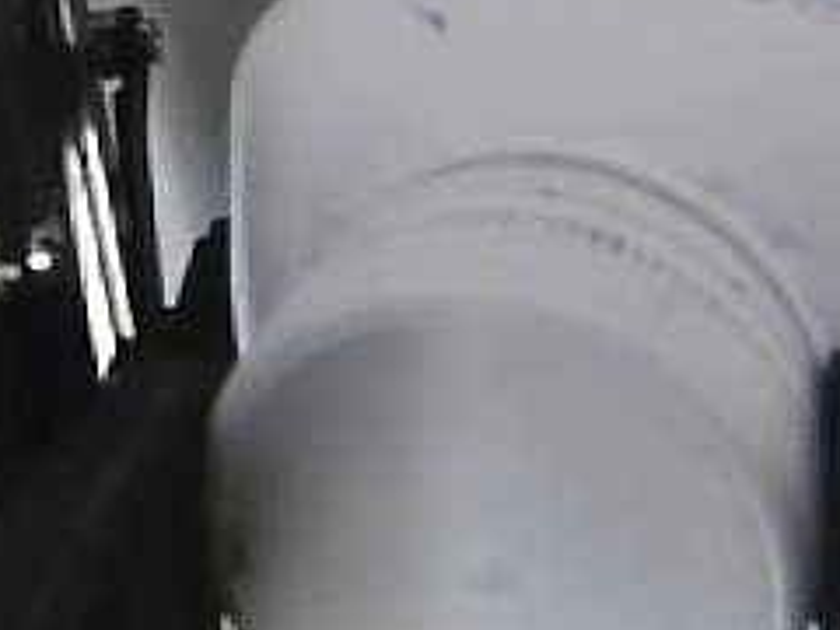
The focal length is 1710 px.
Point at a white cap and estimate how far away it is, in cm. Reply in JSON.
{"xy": [516, 456], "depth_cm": 10.1}
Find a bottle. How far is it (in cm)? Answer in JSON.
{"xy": [586, 166], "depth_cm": 11.2}
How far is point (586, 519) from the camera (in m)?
0.101
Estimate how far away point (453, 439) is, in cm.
10.2
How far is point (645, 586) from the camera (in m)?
0.102
